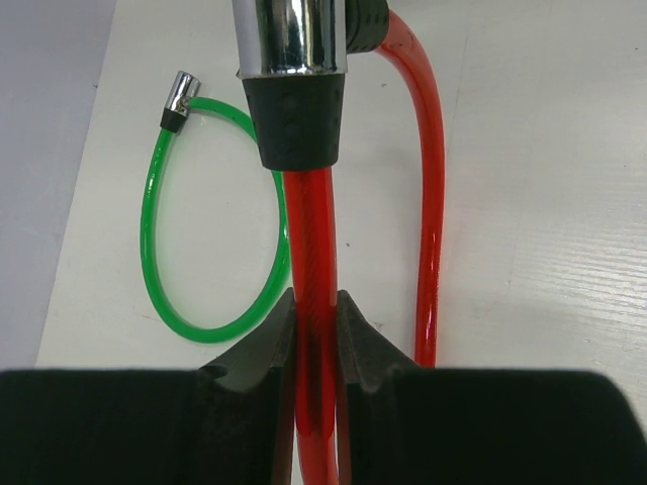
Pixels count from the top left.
Query: What's the depth to pixel x=499, y=322?
a. 14.0 cm b. 36.2 cm c. 8.7 cm d. 22.5 cm
Result: d
Query: So how far away from us is pixel x=606, y=68 in this picture?
a. 11.3 cm b. 21.6 cm
Result: b
Query: For the log: distance between pixel x=283, y=30 and pixel x=403, y=99?
a. 40.5 cm b. 21.4 cm
Result: b
Query: What is the distance between the camera and pixel x=403, y=99?
a. 16.7 cm b. 27.6 cm c. 10.1 cm
Result: b
Query: If you stretched a string from pixel x=212, y=193 straight to pixel x=499, y=322, how long would it be?
a. 50.7 cm b. 26.2 cm
Result: b
Query: what is distance of pixel x=246, y=382 to the camera
a. 12.2 cm b. 41.3 cm c. 22.4 cm d. 6.6 cm
Result: d
